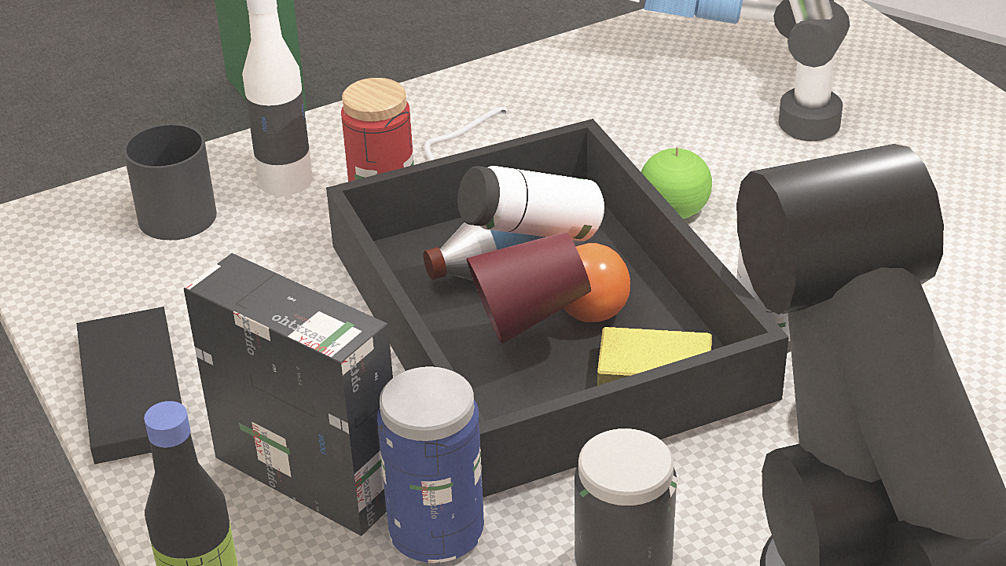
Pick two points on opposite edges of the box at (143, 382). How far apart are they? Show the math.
Actual size ~ 8.4 cm
Edge pixels: (84, 393), (176, 376)
Size in the image = sqrt((176 - 84)**2 + (393 - 376)**2) = 94 px
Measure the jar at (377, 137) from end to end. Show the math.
Actual size ~ 9.7 cm
Edge pixels: (371, 77), (381, 172)
Size in the image = sqrt((381 - 371)**2 + (172 - 77)**2) = 96 px
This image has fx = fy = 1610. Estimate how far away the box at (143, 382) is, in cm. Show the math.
Depth = focal length * actual size / size in the image = 1610 * 8.4 / 94 = 143.9 cm
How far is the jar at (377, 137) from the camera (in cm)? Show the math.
Depth = focal length * actual size / size in the image = 1610 * 9.7 / 96 = 162.7 cm
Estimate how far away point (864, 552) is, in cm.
117.8
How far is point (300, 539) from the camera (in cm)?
135.9
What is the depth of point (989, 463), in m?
1.144
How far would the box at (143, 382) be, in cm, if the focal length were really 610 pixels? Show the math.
Depth = focal length * actual size / size in the image = 610 * 8.4 / 94 = 54.5 cm
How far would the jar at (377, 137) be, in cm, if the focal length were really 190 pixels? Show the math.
Depth = focal length * actual size / size in the image = 190 * 9.7 / 96 = 19.2 cm
